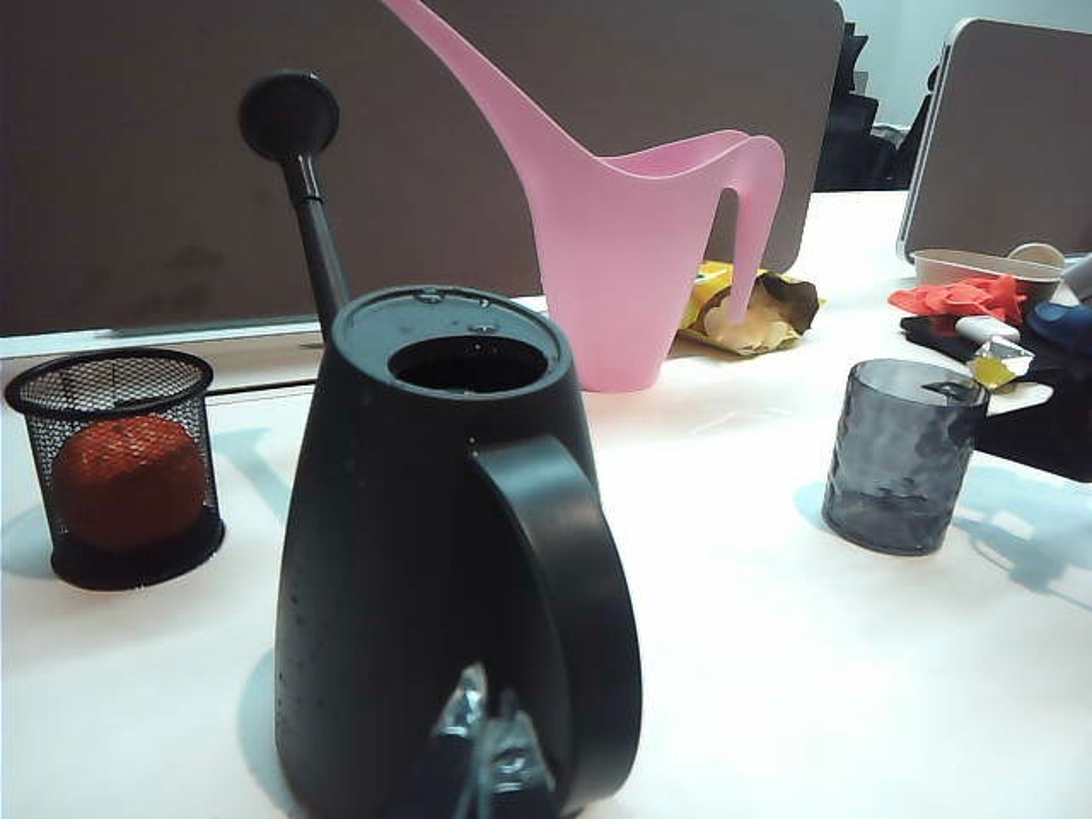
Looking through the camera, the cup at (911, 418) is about 44 cm away.
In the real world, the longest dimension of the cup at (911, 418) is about 12 cm.
